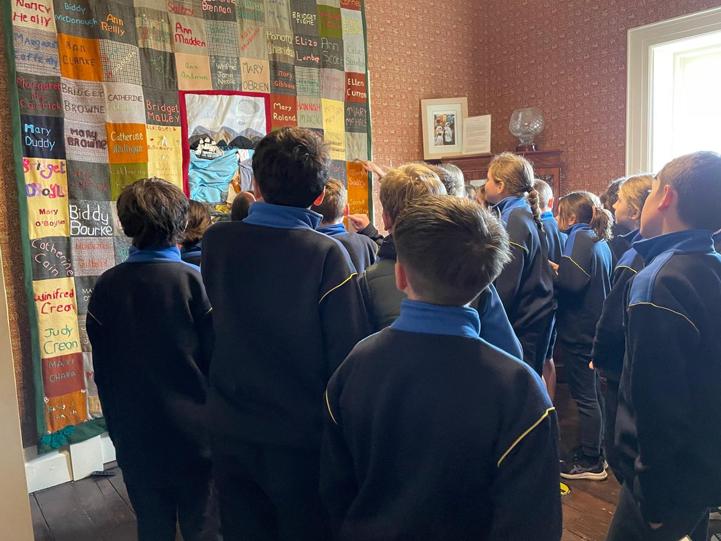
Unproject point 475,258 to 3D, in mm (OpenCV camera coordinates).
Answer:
(194, -21, 950)

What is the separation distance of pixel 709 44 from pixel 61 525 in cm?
474

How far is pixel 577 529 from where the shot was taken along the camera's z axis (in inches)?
85.5

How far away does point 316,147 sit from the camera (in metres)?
1.34

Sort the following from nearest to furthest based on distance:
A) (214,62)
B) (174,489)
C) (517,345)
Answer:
(517,345) → (174,489) → (214,62)

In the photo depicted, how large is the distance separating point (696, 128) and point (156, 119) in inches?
146

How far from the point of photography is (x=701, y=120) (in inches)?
161

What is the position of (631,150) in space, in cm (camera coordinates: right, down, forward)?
(198, -87, 413)

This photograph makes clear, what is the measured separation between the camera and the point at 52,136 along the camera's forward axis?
269cm

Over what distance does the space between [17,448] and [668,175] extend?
155 centimetres

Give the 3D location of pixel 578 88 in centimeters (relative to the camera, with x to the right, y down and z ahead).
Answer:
(170, -141, 439)

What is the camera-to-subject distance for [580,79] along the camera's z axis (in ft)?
14.3

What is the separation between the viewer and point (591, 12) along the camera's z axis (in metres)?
4.26

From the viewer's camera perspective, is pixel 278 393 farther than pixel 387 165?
No

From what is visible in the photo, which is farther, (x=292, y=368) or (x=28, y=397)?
(x=28, y=397)

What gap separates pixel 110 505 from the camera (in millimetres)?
2486

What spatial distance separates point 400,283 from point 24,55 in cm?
245

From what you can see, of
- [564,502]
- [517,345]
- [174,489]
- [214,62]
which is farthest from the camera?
[214,62]

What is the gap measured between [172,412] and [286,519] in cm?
47

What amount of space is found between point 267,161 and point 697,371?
1.10 meters

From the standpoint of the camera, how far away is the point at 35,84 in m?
2.63

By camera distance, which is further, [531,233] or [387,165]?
[387,165]

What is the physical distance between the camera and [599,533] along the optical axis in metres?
2.14
